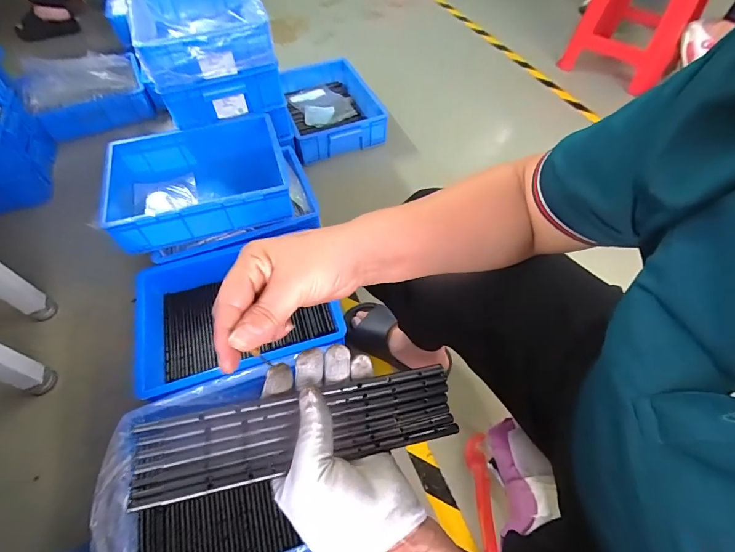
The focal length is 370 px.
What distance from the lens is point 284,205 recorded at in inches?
35.36

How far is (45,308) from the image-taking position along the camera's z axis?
2.924 feet

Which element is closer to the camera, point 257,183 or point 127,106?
point 257,183

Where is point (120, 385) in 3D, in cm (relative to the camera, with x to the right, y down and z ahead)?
(-60.7, 26.8, 92.1)

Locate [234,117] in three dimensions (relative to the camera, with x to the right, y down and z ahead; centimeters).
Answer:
(-36.2, -43.0, 102.2)

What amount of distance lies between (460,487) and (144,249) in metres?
0.845

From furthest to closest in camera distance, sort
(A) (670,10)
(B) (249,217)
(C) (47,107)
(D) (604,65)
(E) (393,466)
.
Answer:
(D) (604,65)
(C) (47,107)
(A) (670,10)
(B) (249,217)
(E) (393,466)

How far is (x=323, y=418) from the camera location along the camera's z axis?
9.94 inches

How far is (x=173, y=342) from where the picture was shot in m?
0.840

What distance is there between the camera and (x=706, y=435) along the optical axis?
0.180 metres

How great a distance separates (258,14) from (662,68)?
4.427 ft

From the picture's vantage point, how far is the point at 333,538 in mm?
215

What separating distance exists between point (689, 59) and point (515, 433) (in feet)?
4.920

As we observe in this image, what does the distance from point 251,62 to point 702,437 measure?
1.090 metres

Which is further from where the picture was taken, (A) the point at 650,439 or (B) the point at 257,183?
(B) the point at 257,183

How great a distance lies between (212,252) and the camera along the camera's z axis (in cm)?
90.8

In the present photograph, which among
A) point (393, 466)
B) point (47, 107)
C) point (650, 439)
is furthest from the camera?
point (47, 107)

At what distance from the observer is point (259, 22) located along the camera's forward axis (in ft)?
3.015

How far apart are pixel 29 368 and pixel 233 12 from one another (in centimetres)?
111.8

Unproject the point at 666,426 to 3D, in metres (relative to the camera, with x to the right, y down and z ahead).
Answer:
(0.161, 0.081, 0.202)

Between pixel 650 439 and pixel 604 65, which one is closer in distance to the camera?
pixel 650 439

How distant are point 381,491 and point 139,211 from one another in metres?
0.997

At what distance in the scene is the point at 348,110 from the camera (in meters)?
1.344
